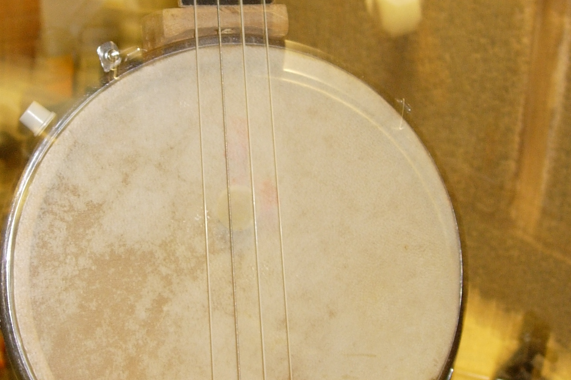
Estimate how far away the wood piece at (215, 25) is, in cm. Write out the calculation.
Edge pixels: (142, 31), (288, 19)
Real span: about 6.6 cm
Span in pixels = sqrt((288 - 142)^2 + (31 - 19)^2) = 146 px
Focal length: about 1370 px
Depth = focal length * real span / span in pixels = 1370 * 6.6 / 146 = 61.9 cm
